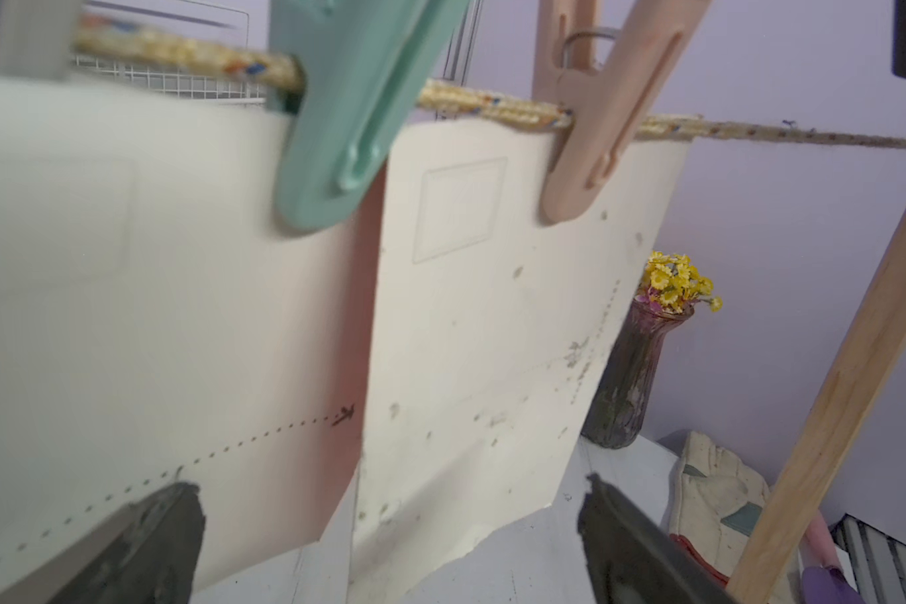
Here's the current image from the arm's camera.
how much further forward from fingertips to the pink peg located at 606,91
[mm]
21 mm
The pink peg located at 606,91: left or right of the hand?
right
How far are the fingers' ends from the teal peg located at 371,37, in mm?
86 mm
